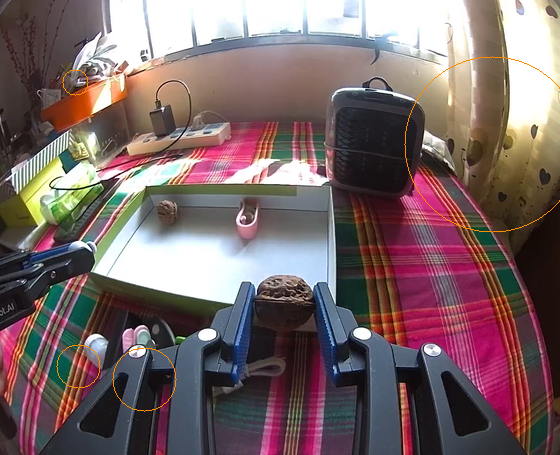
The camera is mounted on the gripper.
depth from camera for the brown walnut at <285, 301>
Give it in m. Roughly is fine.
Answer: 0.11
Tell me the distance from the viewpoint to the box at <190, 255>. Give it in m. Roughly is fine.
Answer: 0.23
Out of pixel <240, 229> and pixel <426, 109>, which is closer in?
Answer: pixel <240, 229>
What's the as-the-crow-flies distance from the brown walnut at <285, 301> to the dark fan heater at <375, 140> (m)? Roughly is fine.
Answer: 0.21
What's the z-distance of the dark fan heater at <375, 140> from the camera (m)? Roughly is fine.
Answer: 0.24
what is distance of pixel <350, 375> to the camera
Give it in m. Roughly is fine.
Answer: 0.06
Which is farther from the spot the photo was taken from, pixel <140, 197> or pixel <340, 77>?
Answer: pixel <340, 77>
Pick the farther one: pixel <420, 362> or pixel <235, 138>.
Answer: pixel <235, 138>
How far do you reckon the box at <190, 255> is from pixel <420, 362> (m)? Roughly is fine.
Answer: 0.22
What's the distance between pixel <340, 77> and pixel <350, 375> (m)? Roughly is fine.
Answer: 0.57
